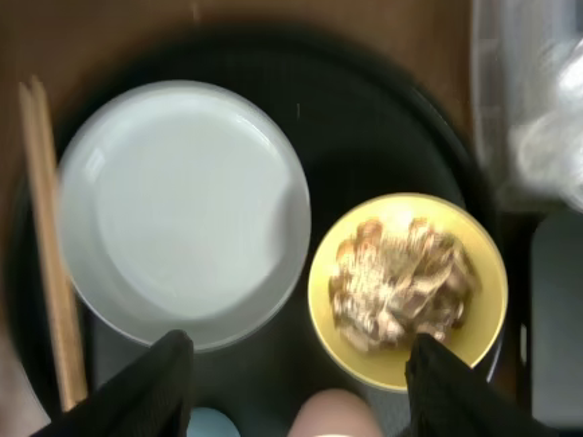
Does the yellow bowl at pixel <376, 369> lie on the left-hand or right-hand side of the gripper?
right
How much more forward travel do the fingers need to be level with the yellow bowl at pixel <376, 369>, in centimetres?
13.8 centimetres
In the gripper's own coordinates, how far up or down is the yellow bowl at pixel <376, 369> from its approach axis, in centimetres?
14.9 centimetres down
